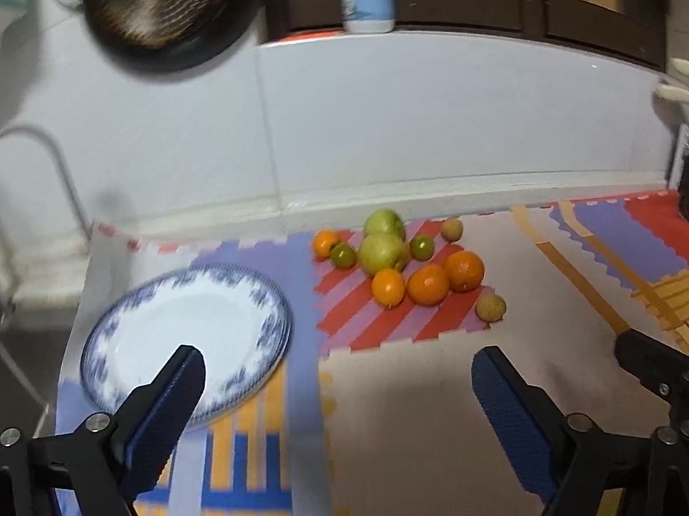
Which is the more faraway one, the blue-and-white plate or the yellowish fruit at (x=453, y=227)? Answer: My answer is the yellowish fruit.
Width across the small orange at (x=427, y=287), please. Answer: That'd be about 0.040 m.
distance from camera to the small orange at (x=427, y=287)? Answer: The depth is 0.321 m.
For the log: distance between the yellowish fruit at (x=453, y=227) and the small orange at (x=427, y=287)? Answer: My estimate is 0.130 m.
